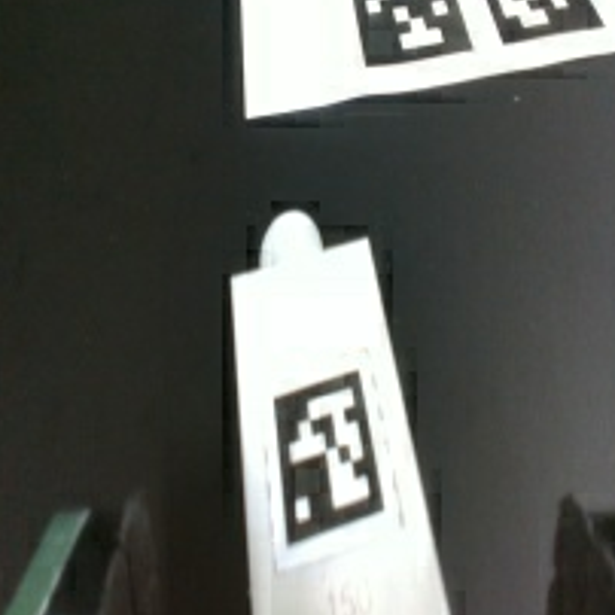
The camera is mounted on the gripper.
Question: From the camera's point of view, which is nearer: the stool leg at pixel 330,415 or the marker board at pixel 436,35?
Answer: the stool leg

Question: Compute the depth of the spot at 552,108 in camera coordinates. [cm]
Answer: 19.3 centimetres

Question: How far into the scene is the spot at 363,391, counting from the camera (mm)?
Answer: 106 millimetres

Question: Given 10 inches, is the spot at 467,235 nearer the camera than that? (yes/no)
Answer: yes

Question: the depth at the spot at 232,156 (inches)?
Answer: 7.5 inches

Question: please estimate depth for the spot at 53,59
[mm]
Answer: 220 millimetres

